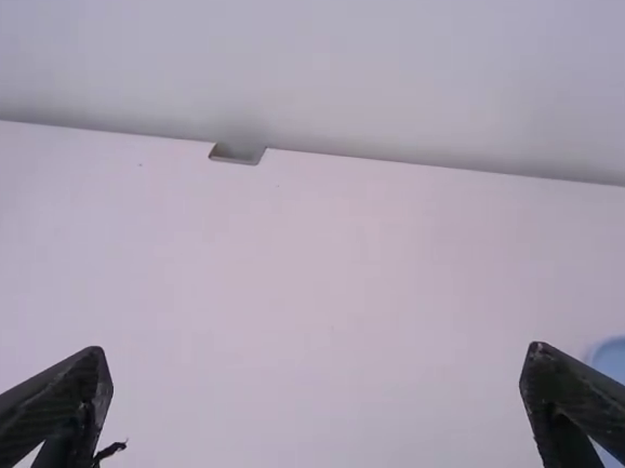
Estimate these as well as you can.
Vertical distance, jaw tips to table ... 22.7 cm
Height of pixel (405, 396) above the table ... 0.0 cm
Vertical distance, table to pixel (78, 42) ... 11.2 cm
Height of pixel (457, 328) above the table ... 0.0 cm
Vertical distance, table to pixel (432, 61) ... 10.8 cm
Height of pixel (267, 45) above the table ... 11.7 cm
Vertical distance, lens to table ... 32.0 cm
